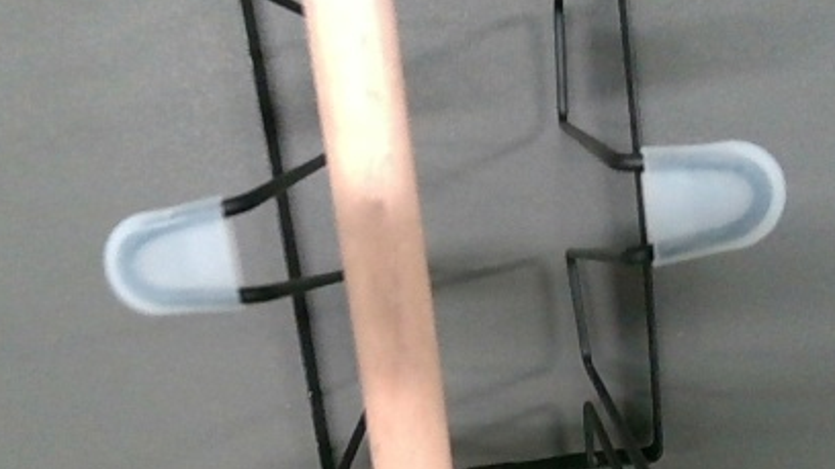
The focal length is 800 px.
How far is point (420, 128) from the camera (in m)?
0.289
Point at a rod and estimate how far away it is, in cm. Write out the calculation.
Position in the image: (389, 297)
Edges: (352, 321), (433, 310)
Span in the image = sqrt((433 - 352)^2 + (321 - 310)^2) = 82 px
True span ≈ 1.3 cm
Depth = focal length * true span / span in the image = 800 * 1.3 / 82 = 12.7 cm
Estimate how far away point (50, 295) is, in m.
0.312
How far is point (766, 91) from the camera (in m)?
0.279
